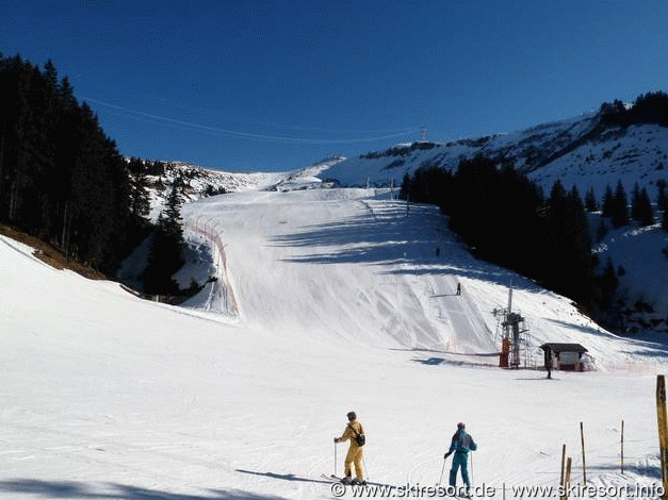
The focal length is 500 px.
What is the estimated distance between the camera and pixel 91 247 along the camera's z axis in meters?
36.9

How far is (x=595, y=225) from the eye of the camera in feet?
242

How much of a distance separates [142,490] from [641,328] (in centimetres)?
5448

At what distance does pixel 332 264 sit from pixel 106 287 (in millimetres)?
19723

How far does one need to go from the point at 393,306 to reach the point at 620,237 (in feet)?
155

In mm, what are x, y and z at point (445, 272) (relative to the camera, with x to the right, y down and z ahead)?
(9555, 1957, 42620)

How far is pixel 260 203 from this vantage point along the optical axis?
233 ft

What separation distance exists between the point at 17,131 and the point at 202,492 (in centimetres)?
3799

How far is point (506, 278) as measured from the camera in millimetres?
43913

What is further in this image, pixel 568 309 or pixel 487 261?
pixel 487 261

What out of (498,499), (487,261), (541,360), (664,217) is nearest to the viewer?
(498,499)

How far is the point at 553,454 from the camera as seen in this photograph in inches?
483

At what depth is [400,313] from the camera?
35.3 metres

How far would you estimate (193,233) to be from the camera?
4623 centimetres

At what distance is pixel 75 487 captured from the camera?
22.6ft

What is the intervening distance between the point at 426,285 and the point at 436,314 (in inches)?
184

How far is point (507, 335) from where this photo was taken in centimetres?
3117

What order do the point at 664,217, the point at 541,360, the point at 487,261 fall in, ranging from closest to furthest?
1. the point at 541,360
2. the point at 487,261
3. the point at 664,217

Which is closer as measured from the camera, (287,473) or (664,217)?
(287,473)

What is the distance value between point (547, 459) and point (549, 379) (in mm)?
15834

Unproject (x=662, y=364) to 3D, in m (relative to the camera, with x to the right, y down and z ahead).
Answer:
(20.91, 7.30, 31.76)

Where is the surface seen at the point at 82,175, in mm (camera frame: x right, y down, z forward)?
(-18357, -5484, 36574)

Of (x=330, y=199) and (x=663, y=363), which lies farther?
(x=330, y=199)
